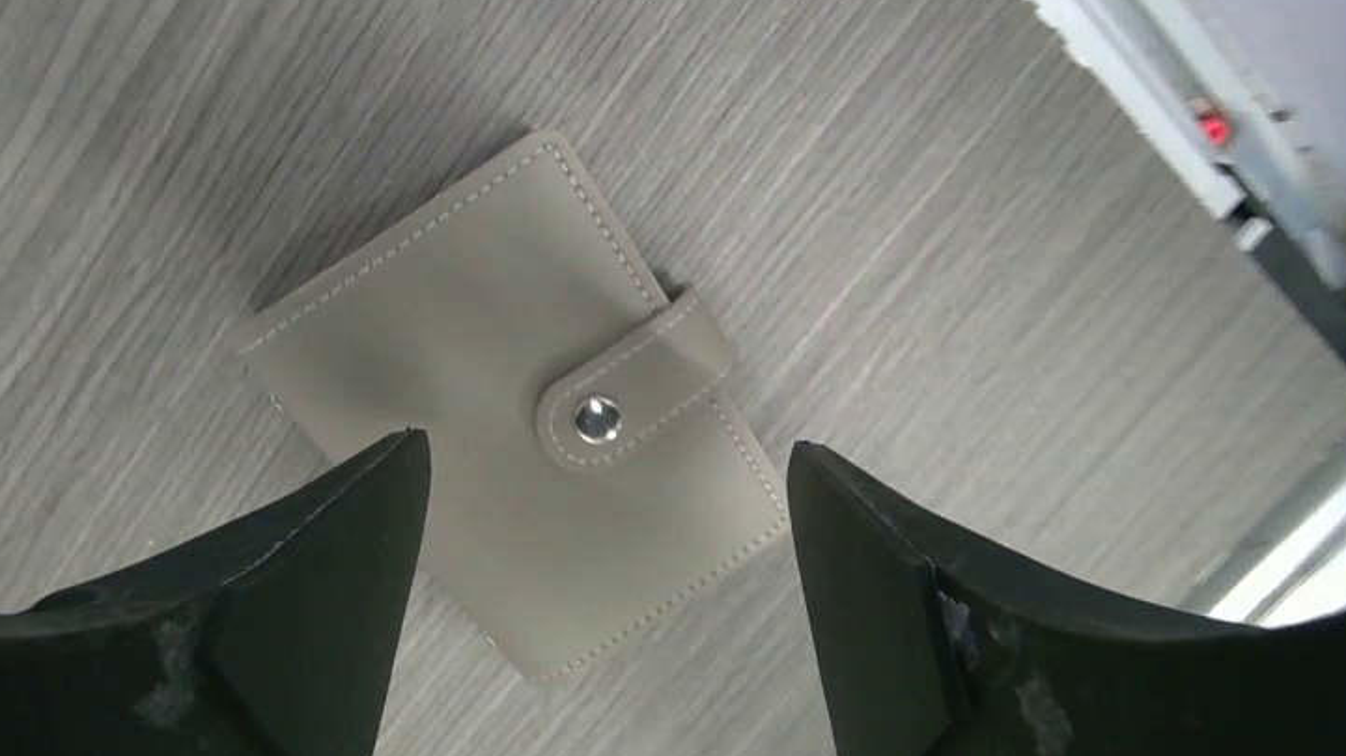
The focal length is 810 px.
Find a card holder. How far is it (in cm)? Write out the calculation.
Pixel: (493, 333)
Endpoints: (401, 222), (660, 612)
Span in pixels = √((660 - 401)² + (612 - 222)²) = 468 px
Real span ≈ 10.4 cm
Distance from the camera = focal length × real span / span in pixels = 810 × 10.4 / 468 = 18.0 cm
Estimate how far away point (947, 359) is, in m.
0.202
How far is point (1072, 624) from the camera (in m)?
0.061
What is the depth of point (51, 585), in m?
0.182
